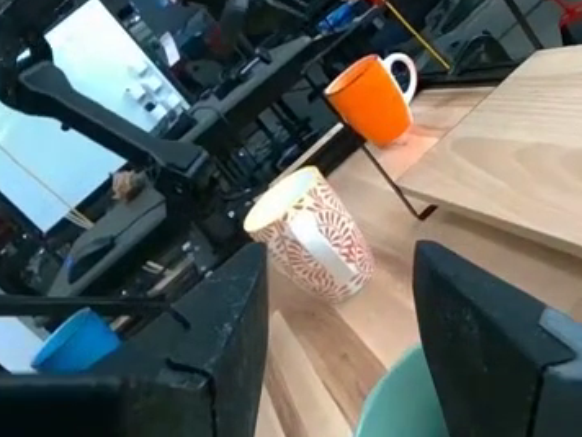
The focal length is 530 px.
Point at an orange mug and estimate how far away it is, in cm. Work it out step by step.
Position in the image: (368, 97)
Endpoints: (354, 63), (409, 126)
Apparent size = √((409 − 354)² + (126 − 63)²) = 84 px
True size ≈ 11.2 cm
Distance from the camera = focal length × true size / apparent size = 530 × 11.2 / 84 = 70.7 cm
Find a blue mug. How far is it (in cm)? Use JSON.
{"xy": [80, 342], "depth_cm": 61.8}
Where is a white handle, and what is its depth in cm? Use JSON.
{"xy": [303, 223], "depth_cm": 44.1}
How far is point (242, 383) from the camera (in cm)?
7.5
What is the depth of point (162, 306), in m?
0.754
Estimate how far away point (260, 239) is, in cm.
46.2
